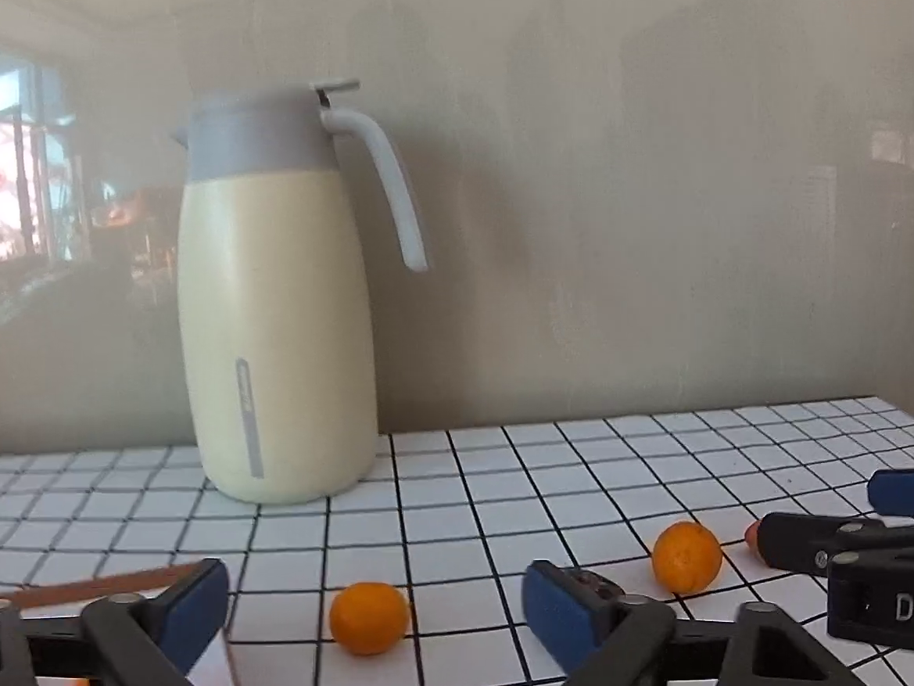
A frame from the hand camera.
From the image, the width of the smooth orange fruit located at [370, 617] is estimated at 0.04 m.
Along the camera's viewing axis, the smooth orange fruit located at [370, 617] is 0.25 m out.
